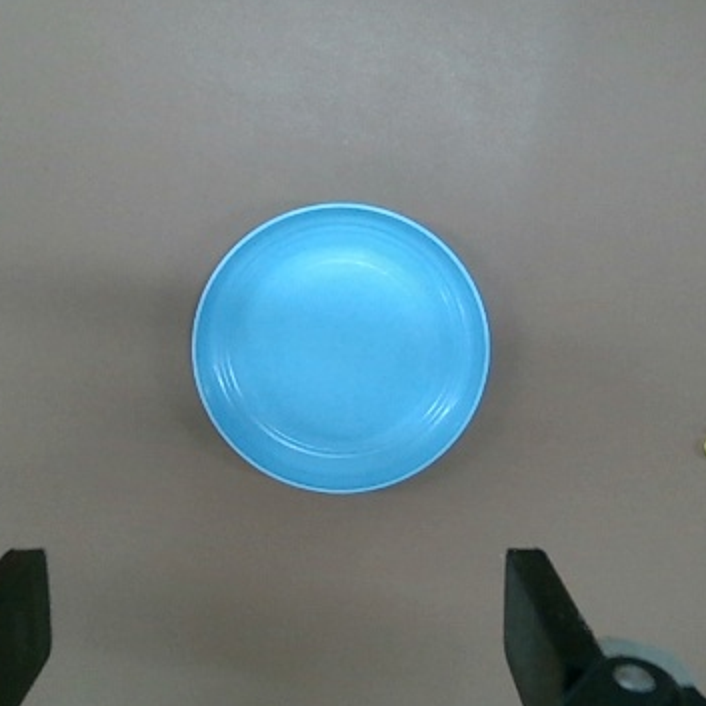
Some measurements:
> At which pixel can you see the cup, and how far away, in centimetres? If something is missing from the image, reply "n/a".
n/a
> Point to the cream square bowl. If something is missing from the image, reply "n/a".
n/a
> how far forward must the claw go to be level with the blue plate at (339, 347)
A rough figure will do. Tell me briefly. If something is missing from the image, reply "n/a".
37 centimetres along the approach axis.
